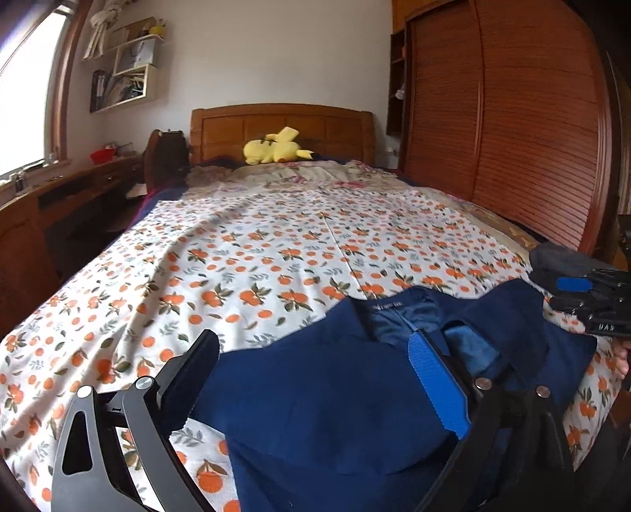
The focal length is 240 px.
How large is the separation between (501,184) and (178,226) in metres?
1.34

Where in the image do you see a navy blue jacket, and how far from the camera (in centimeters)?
(335, 394), 19.5 centimeters

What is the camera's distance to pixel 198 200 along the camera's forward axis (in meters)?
0.95

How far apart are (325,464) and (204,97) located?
216.4 cm

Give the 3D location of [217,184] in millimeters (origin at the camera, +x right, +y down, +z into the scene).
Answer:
(-536, -450, 1224)

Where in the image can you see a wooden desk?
(59,205)

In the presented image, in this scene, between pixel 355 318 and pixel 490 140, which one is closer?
pixel 355 318

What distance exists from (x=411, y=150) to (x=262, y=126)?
3.716ft

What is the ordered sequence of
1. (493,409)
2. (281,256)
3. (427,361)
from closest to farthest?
1. (493,409)
2. (427,361)
3. (281,256)

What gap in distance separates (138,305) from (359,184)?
1219 mm

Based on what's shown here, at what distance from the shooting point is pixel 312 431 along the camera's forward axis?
0.533 feet

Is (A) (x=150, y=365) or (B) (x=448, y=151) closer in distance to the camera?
(A) (x=150, y=365)

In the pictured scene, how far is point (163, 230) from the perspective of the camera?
65.2cm

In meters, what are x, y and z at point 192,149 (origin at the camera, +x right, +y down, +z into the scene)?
(-0.927, -0.885, 1.526)

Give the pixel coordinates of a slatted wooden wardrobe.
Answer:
(513, 138)

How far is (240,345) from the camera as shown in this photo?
28.7 cm

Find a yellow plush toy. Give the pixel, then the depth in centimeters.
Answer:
[272, 150], 152.2 centimeters

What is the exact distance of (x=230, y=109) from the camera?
59.34 inches

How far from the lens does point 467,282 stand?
437 millimetres

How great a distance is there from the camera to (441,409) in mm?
72

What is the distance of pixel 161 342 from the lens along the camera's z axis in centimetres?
27.1
